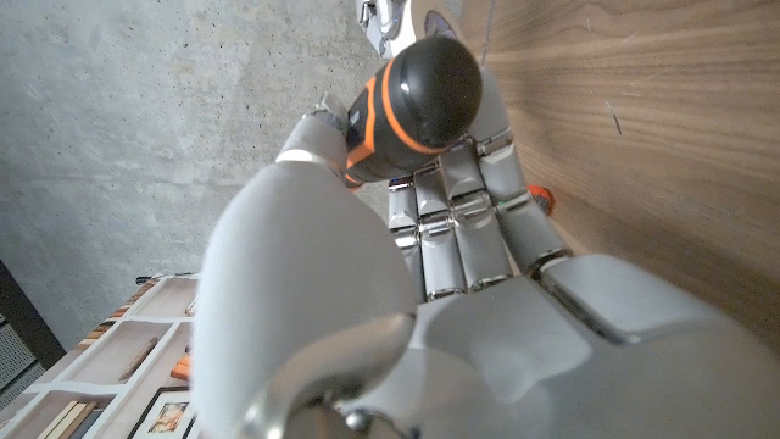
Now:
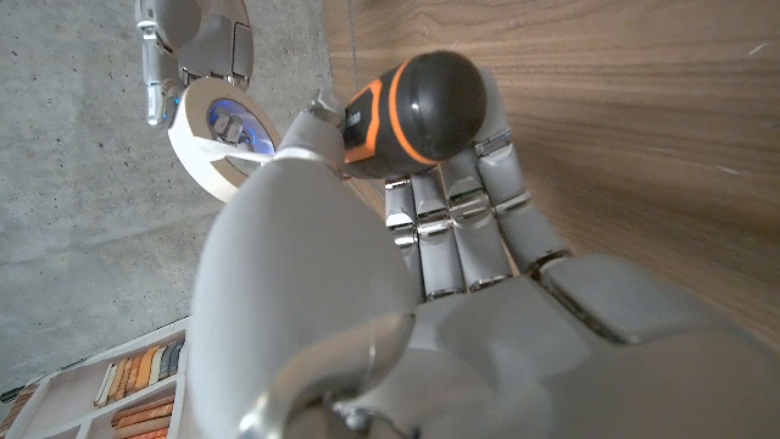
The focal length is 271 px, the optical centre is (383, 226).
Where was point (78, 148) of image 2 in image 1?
[232, 105]
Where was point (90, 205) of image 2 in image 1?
[228, 153]
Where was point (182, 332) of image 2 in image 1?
hidden
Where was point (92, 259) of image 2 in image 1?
[217, 196]
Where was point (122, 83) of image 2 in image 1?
[275, 59]
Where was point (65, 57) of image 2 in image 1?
[243, 33]
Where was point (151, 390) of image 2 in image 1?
hidden
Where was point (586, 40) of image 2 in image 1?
out of view
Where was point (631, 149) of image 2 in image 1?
out of view
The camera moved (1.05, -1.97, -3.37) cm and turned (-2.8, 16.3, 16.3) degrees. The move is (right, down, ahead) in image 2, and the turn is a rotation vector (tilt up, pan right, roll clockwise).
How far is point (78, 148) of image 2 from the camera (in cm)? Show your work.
Same point in image 1: (232, 105)
Lens distortion: small, but non-square pixels can throw off triangulation
Depth: about 64.2 cm
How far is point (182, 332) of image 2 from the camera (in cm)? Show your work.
Same point in image 1: hidden, so can't triangulate
Depth: about 74.8 cm
